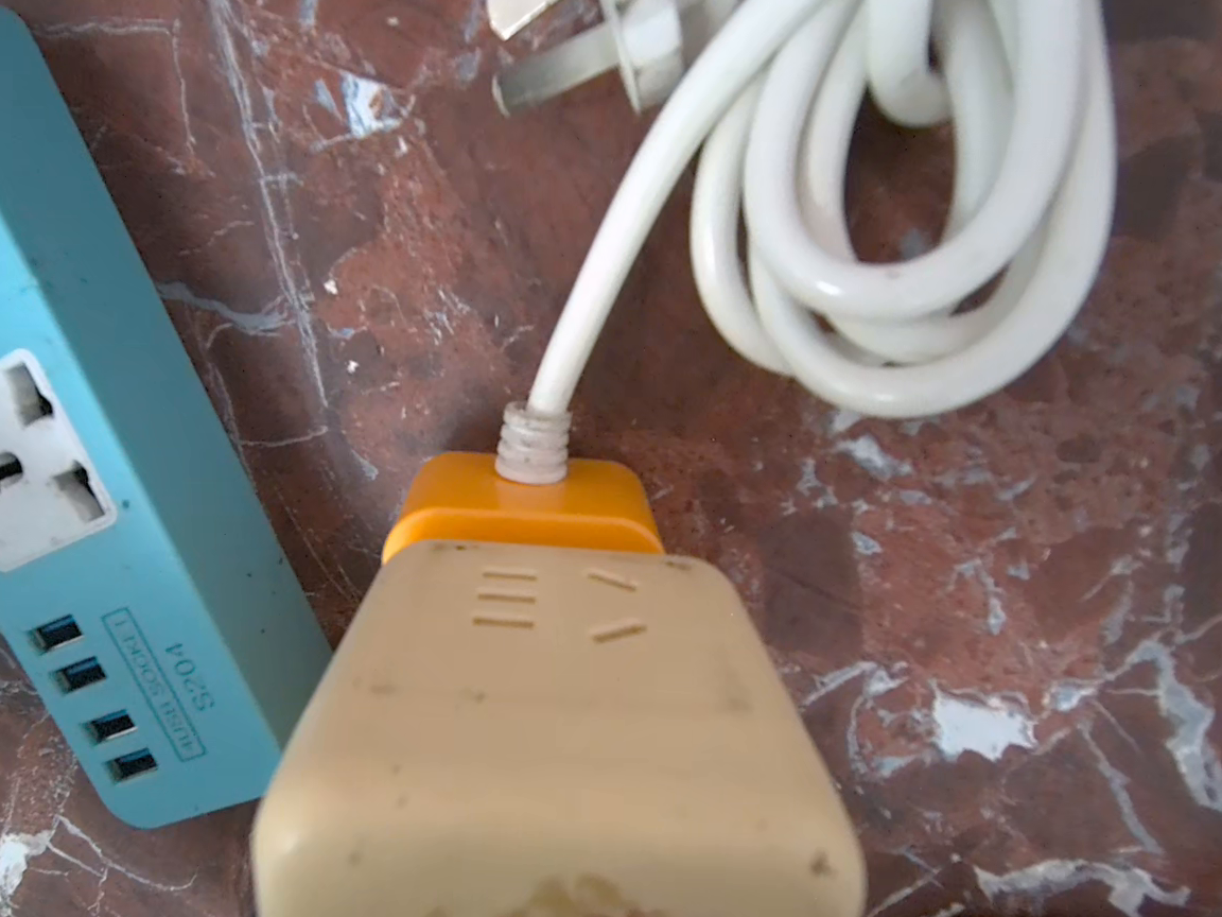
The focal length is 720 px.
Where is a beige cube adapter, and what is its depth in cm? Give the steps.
Location: (559, 863)
Endpoints: (254, 843), (856, 843)
Size in pixels = 856 - 254 = 602 px
True size ≈ 5.2 cm
Distance from the camera = focal length * true size / size in pixels = 720 * 5.2 / 602 = 6.2 cm
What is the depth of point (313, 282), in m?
0.150
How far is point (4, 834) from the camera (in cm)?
21.4
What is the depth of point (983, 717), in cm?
15.3
